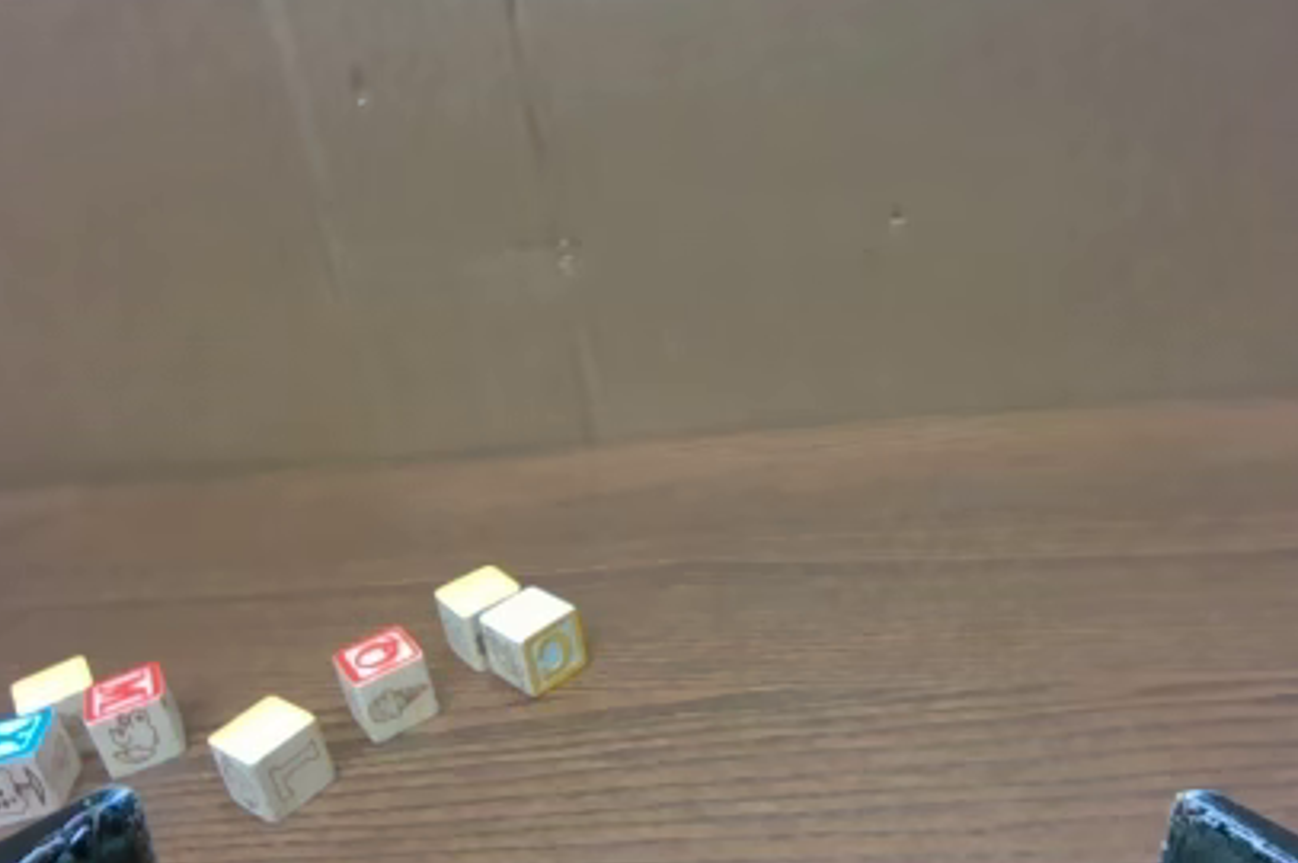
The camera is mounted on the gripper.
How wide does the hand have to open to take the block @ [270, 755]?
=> 4.0 cm
